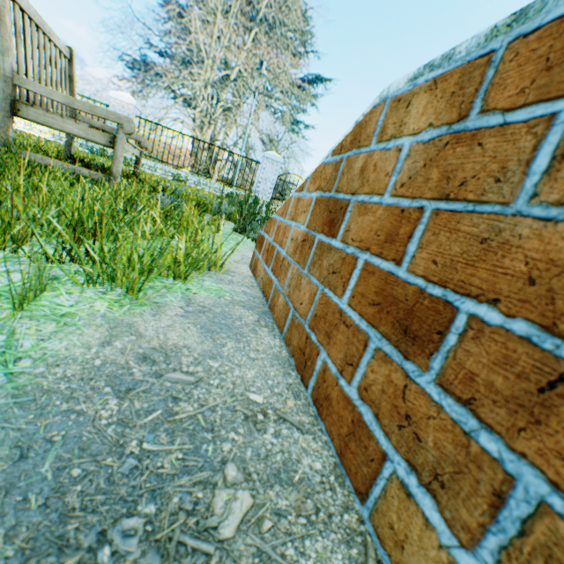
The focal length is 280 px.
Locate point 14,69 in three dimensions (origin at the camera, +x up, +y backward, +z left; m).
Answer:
(1.65, -2.19, 2.07)

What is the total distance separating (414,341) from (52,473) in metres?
0.52

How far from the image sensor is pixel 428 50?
52.5m

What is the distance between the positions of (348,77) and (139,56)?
3893 cm

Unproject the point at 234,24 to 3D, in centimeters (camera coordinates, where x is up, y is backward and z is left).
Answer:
(4602, -5034, 842)

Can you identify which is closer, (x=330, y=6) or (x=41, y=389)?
(x=41, y=389)

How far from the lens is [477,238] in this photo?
0.36 m

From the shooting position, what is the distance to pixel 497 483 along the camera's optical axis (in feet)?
0.91

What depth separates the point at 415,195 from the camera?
0.48 meters

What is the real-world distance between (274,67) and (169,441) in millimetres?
69192

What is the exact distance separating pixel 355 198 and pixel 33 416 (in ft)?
2.39

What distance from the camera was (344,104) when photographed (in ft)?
195

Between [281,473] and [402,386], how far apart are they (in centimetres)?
25

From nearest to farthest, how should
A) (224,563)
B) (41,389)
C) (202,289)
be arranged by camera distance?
(224,563)
(41,389)
(202,289)

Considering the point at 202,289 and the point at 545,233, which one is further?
the point at 202,289

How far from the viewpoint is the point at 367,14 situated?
50.7 metres

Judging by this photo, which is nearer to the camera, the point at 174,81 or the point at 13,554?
the point at 13,554

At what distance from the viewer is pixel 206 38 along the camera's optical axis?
5062 cm

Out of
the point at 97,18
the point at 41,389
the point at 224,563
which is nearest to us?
the point at 224,563

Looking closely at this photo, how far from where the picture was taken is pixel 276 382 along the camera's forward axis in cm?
71

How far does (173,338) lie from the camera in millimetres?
748

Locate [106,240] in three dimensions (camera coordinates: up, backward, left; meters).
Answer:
(0.13, -0.87, 0.54)

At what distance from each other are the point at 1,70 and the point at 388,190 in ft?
10.4
